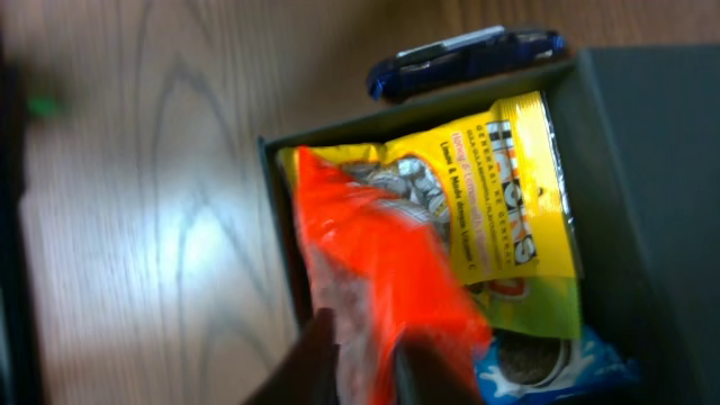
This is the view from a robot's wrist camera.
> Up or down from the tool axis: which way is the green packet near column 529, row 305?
Down
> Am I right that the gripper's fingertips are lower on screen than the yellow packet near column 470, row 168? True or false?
True
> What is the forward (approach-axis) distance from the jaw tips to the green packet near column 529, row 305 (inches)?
3.9in
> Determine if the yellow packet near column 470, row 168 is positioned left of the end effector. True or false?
False
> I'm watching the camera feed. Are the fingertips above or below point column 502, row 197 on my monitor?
Below
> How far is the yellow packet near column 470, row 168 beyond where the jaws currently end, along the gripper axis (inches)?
5.1in
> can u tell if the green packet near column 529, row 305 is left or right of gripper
Right
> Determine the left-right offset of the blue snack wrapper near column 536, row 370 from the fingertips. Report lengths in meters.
0.106m right
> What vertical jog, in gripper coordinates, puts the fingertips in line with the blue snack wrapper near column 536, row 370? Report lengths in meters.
0.110m down
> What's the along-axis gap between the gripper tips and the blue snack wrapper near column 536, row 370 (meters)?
0.083m
